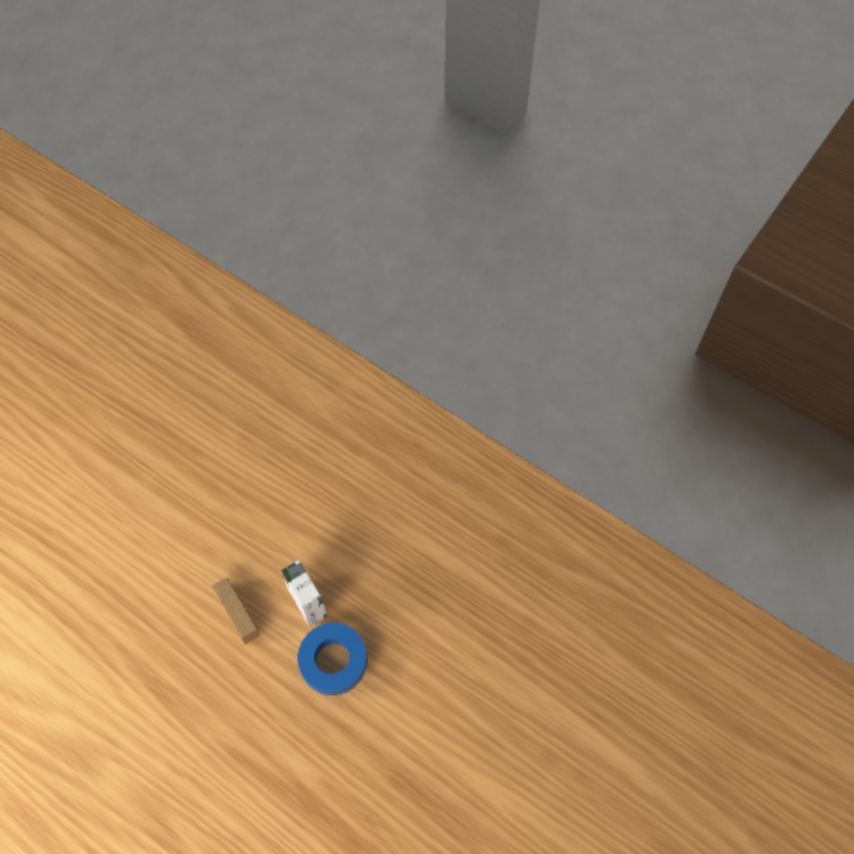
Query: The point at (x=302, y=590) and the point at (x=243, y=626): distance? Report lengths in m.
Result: 0.073
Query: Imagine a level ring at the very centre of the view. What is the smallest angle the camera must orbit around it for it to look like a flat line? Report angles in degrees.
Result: 63
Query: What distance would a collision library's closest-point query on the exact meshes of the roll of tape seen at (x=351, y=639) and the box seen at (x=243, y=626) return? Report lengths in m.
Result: 0.042
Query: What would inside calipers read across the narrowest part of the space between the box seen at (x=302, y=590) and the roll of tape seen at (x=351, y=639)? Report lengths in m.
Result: 0.009
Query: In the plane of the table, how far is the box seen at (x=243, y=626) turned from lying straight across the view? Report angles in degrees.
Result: 57
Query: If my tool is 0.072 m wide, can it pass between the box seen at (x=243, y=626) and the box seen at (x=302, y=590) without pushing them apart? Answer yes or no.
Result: No.
